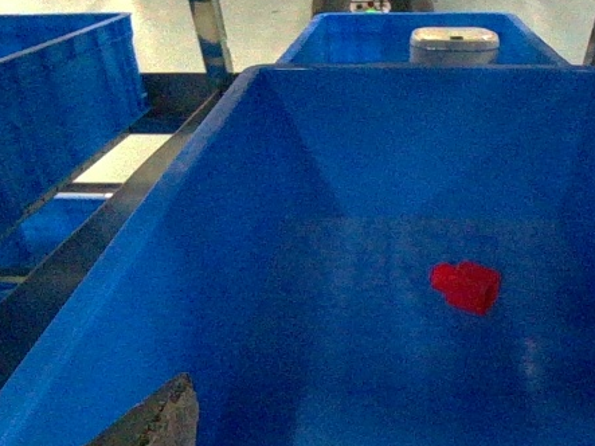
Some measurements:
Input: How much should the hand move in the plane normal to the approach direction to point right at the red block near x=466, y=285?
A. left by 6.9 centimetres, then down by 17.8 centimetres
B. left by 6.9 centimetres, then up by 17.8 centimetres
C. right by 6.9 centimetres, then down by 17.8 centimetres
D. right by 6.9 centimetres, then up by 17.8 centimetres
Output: C.
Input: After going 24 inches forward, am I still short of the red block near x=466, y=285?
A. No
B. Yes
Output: A.
